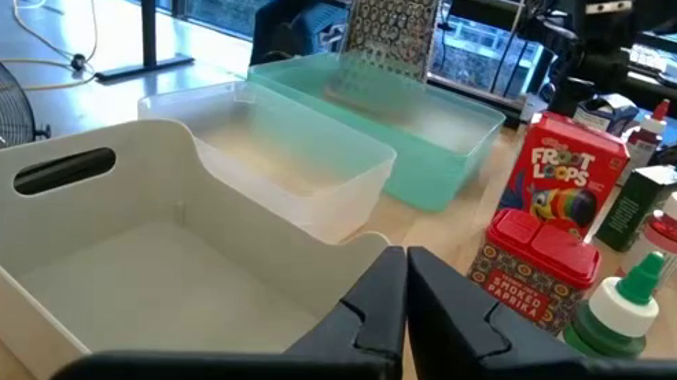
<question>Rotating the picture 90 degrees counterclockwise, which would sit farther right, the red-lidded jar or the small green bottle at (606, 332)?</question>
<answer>The small green bottle.</answer>
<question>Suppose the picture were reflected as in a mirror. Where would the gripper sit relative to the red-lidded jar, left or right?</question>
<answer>Right.</answer>
